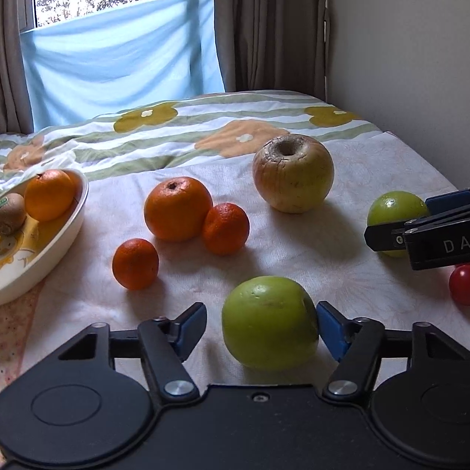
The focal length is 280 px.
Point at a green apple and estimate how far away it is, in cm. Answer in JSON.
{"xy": [268, 324], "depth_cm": 11.9}
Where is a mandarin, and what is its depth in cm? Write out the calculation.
Location: (226, 228)
Opposite edges: (217, 255), (234, 204)
Size in the image = sqrt((234 - 217)^2 + (255 - 204)^2) = 54 px
Real size: about 4.0 cm
Depth = focal length * real size / size in the image = 280 * 4.0 / 54 = 20.7 cm
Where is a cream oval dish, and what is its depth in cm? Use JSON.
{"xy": [66, 235], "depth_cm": 19.1}
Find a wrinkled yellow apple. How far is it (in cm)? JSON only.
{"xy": [293, 172], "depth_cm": 21.4}
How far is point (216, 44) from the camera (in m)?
1.132
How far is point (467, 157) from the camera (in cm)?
64.2
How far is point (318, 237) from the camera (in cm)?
22.9
